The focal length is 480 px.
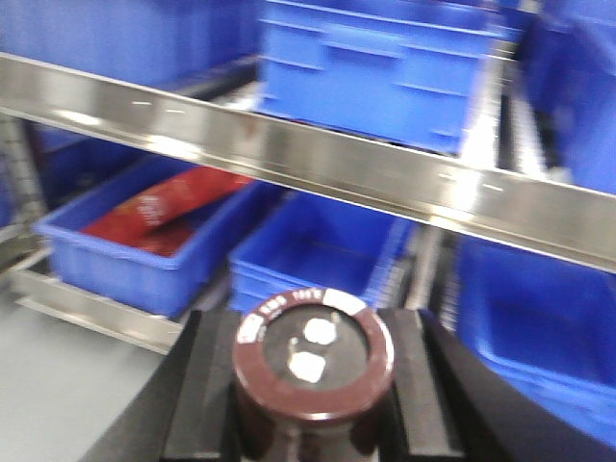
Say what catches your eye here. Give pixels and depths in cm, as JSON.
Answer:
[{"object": "empty blue bin", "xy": [317, 245], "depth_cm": 140.6}, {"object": "cylindrical capacitor", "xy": [313, 357], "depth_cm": 9.1}, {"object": "steel shelf", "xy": [337, 159], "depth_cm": 65.1}]

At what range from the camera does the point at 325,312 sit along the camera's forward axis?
0.101 meters

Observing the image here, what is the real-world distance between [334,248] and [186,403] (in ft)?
4.360

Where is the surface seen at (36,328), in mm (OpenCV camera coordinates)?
(-710, 294, 1241)

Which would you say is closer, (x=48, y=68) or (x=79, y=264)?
(x=48, y=68)

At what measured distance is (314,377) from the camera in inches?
3.47

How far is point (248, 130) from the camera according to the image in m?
0.680

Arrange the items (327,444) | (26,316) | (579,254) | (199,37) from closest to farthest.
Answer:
(327,444) < (579,254) < (199,37) < (26,316)

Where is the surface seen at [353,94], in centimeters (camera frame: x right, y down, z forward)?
(6.3, -17.1, 67.2)

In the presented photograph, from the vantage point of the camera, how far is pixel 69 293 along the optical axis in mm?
1134

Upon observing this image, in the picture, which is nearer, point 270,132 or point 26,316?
point 270,132

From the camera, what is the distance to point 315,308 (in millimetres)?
101

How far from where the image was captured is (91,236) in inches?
44.43

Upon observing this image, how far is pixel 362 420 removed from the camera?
0.084 meters

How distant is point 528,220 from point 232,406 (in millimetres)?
616

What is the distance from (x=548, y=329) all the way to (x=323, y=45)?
3.120 feet

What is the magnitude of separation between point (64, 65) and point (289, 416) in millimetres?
823

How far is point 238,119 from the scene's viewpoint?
67.8cm
